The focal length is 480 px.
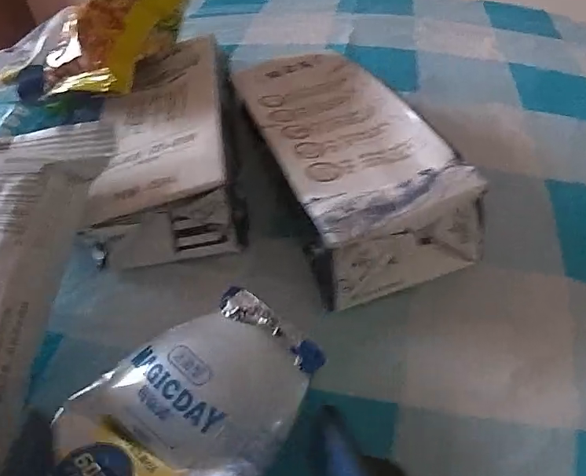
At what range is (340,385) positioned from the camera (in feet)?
0.441

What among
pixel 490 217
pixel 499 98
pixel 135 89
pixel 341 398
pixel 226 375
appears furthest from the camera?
pixel 499 98

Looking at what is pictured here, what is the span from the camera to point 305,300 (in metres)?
0.156

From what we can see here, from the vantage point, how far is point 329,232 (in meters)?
0.133

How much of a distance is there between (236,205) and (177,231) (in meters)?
0.022

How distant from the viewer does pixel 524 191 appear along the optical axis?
7.31 inches

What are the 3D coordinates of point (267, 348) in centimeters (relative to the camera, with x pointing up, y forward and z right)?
(-2.7, 11.6, -0.6)

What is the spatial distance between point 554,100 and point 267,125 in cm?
16.9

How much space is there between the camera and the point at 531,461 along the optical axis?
114mm

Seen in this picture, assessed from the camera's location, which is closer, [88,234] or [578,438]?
[578,438]

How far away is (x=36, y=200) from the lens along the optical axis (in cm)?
13.2

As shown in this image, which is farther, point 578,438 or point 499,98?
point 499,98

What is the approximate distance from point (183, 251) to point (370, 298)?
0.066m

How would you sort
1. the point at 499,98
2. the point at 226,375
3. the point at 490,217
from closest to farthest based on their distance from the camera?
the point at 226,375, the point at 490,217, the point at 499,98

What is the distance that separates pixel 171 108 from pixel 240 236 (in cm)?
6.0

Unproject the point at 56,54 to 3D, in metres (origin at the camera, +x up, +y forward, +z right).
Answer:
(0.088, 0.192, -0.103)

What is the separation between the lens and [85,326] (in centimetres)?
15.4

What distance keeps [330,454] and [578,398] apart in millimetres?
87

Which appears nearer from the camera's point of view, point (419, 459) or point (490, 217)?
point (419, 459)

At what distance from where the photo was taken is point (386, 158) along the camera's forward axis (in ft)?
0.503

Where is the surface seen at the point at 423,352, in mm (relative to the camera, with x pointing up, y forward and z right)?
(-33, 140, 40)

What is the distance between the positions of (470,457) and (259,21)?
1.003 ft

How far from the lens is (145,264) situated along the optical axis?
0.166 metres
